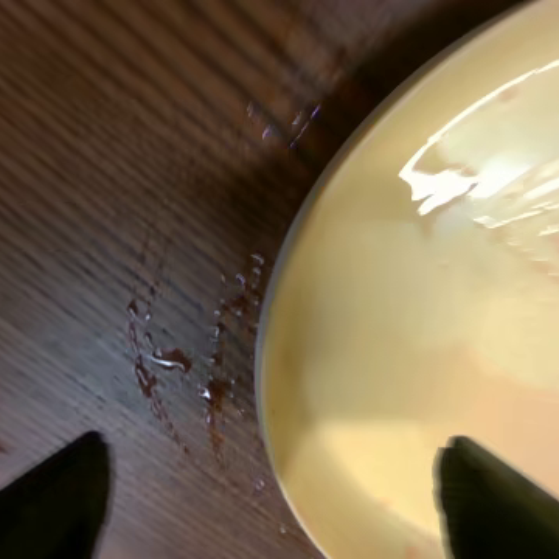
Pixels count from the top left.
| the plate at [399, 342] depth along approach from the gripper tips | 43 millimeters |
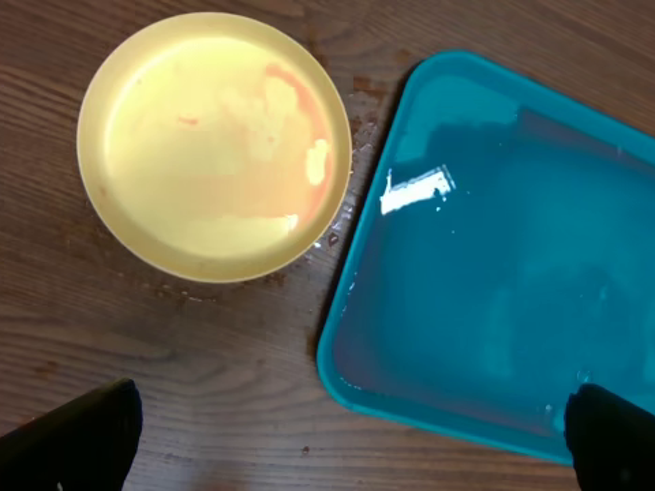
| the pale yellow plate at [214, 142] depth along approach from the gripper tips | 253 millimeters |
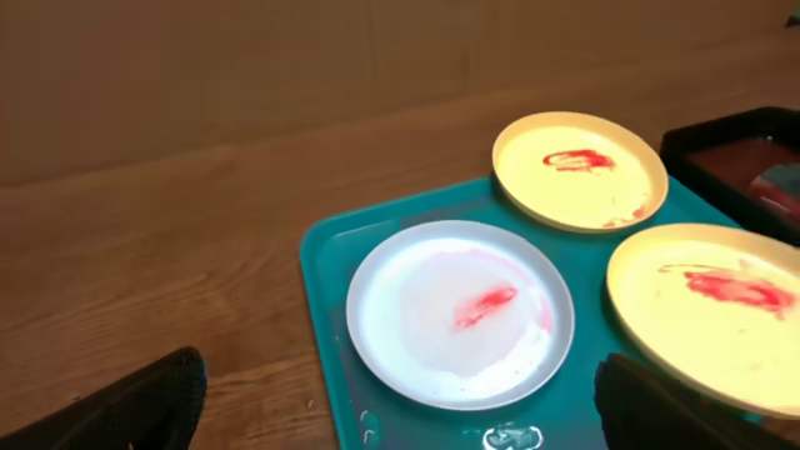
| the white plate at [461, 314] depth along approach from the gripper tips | 207 millimeters |
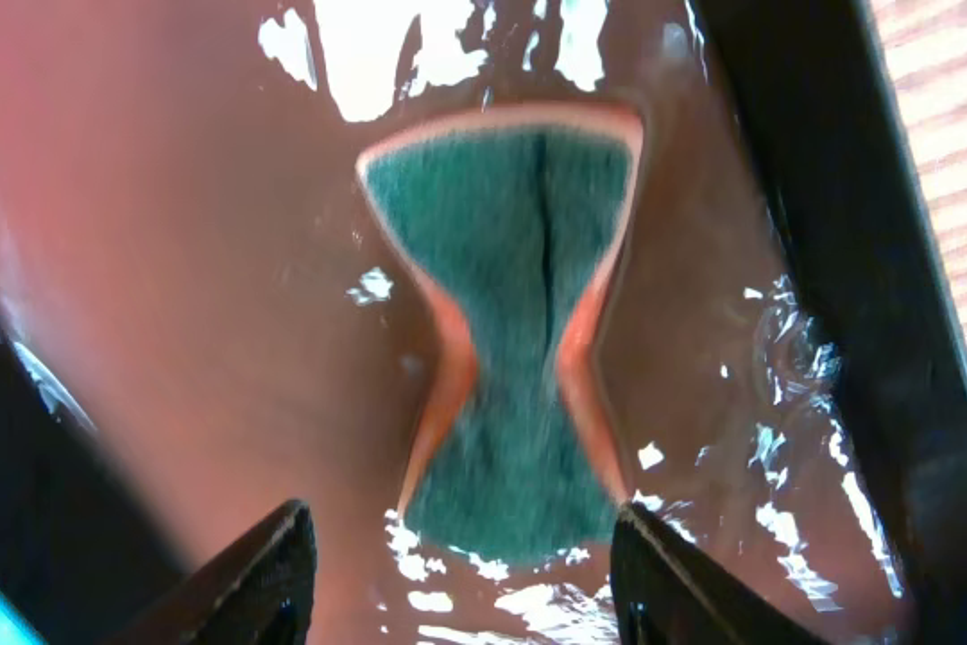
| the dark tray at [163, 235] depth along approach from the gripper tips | 58 millimeters |
